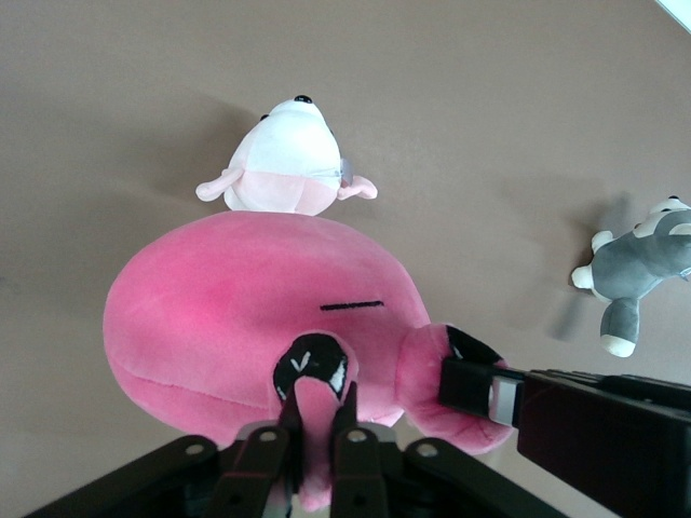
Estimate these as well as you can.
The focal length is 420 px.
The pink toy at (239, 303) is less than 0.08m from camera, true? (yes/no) No
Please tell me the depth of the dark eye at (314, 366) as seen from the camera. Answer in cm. Approximately 14.8cm
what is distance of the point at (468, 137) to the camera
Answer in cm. Approximately 59.6cm
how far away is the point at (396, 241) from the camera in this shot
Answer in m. Approximately 0.597m
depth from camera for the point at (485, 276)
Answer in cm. Approximately 67.1cm
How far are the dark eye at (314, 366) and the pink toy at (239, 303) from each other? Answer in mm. Approximately 56mm
